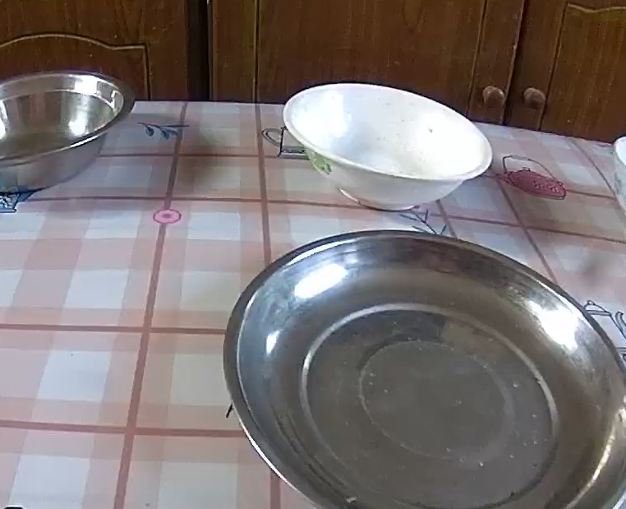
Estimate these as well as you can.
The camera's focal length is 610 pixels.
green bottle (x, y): not in view
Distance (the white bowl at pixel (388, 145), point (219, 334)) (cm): 25
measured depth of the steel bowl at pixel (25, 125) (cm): 47
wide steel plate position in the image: (432, 383)
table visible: yes
